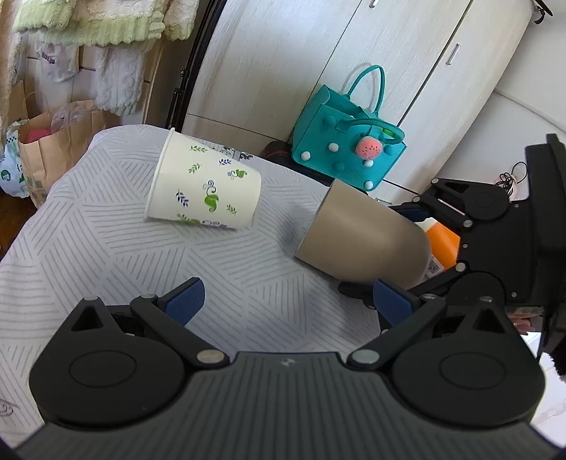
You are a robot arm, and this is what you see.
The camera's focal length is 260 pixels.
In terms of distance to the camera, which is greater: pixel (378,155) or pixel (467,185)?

pixel (378,155)

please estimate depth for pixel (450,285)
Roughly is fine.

about 0.14 metres

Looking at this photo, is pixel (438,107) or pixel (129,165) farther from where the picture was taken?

pixel (438,107)

